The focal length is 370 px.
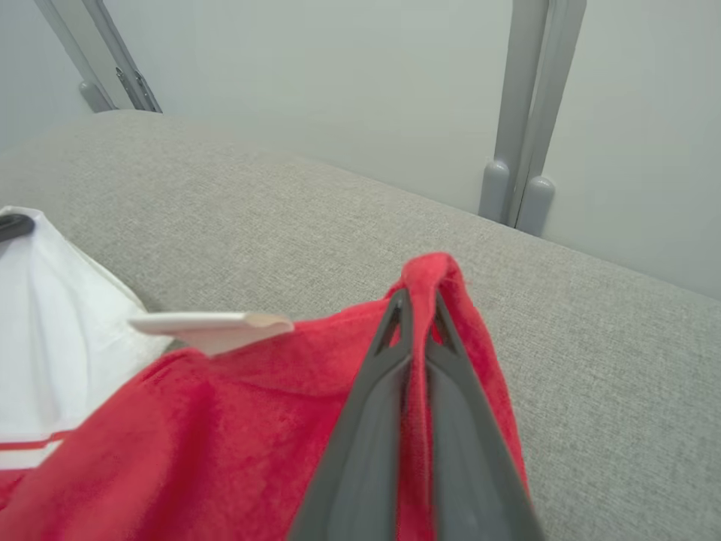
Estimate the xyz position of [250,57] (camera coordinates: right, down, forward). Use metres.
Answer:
(-0.209, -0.407, 0.723)

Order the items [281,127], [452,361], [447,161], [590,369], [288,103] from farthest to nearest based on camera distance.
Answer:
[281,127]
[288,103]
[447,161]
[590,369]
[452,361]

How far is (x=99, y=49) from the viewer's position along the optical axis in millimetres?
970

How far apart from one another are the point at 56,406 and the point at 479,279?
0.803 ft

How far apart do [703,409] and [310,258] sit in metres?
0.236

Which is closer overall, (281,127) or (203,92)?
(281,127)

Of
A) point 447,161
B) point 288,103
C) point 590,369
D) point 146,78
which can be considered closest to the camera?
point 590,369

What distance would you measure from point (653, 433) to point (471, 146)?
1.539 feet

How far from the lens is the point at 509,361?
18.9cm

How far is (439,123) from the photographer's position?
55.1 centimetres

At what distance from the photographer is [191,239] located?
11.29 inches

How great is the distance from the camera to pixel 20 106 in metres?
0.914

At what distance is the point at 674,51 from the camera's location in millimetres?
313

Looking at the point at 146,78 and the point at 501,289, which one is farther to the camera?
the point at 146,78

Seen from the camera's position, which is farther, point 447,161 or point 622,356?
point 447,161

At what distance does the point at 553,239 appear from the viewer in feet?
1.781

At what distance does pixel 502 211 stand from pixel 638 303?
1.256 feet

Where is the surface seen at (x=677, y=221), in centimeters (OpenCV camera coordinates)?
(38.5, -6.0, 40.6)

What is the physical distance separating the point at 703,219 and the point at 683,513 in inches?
15.81

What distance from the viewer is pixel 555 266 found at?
0.769ft

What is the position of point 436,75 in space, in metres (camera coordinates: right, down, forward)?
(0.106, -0.271, 0.502)

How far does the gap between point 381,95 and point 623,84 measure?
0.342 m

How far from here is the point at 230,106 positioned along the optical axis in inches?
34.45
